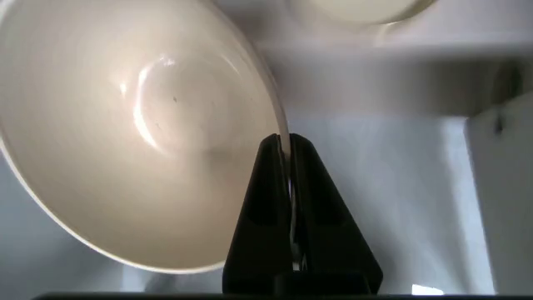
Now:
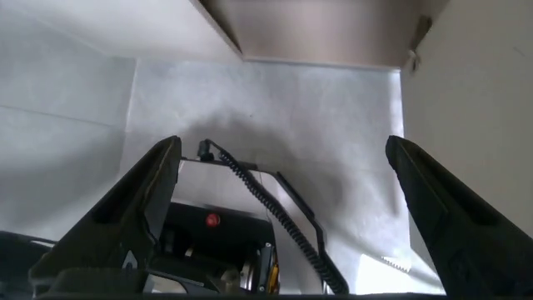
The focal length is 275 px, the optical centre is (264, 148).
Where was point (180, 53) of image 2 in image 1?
hidden
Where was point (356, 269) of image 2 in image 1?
out of view
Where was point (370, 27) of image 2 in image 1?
[424, 76]
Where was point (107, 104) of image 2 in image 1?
hidden
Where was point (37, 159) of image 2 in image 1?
[31, 253]
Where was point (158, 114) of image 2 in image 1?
hidden
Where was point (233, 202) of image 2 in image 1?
out of view
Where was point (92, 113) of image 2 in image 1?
hidden
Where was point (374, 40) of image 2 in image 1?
[431, 91]
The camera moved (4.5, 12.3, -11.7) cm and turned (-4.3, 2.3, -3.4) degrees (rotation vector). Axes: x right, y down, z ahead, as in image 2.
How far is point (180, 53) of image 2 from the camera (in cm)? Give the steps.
In image 1: hidden, so can't triangulate
Depth by eye ≈ 70.2 cm
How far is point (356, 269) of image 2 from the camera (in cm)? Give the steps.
In image 1: out of view, so can't triangulate
Depth by eye ≈ 73.7 cm
